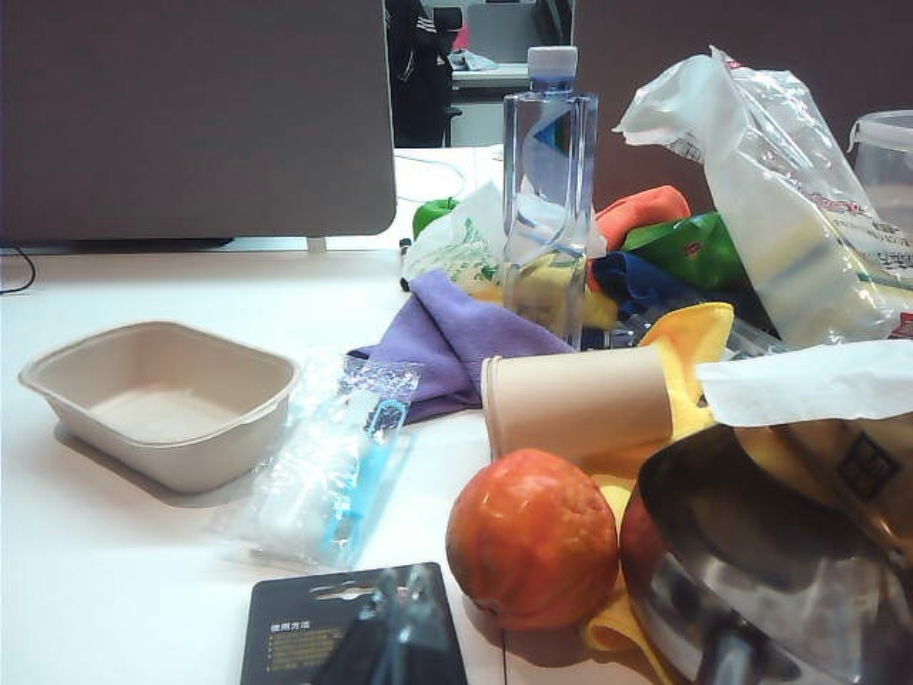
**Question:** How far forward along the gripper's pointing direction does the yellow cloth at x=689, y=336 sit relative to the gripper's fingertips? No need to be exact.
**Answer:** Close to 0.31 meters.

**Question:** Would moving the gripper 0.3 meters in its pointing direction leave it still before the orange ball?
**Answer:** no

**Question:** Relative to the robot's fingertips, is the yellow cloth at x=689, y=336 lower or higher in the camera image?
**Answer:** In the camera image, the yellow cloth at x=689, y=336 appears higher than the robot's fingertips.

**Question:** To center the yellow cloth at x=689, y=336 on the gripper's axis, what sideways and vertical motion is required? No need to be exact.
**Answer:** Move the gripper 0.15 meters right and 0.12 meters down.

